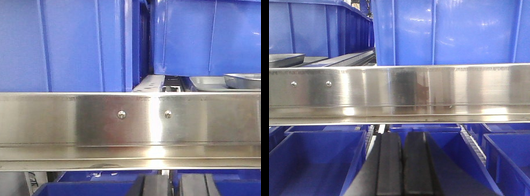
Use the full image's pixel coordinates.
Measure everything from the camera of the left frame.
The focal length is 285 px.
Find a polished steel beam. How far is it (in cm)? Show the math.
Location: (222, 120)
Opposite edges: (175, 93), (176, 167)
Size in the image = √((176 − 175)² + (167 − 93)²) = 74 px
True size ≈ 9.3 cm
Distance from the camera = focal length × true size / size in the image = 285 × 9.3 / 74 = 35.8 cm
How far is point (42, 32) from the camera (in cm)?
35.1
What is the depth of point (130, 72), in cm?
39.8
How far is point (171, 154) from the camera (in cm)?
35.4
